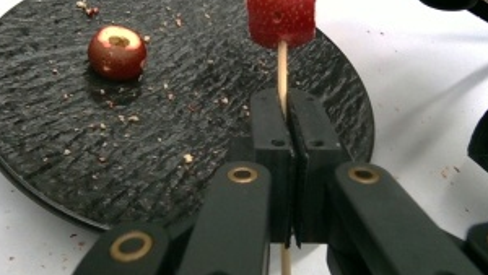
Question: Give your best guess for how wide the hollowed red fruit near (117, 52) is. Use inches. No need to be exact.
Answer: About 1 inch.

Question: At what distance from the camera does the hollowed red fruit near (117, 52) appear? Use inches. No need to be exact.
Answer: It's roughly 7 inches from the lens.

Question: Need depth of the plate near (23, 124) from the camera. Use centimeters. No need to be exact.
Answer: Maybe 15 centimeters.

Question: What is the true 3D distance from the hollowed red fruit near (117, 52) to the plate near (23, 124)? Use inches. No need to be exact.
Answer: My estimate is 2 inches.

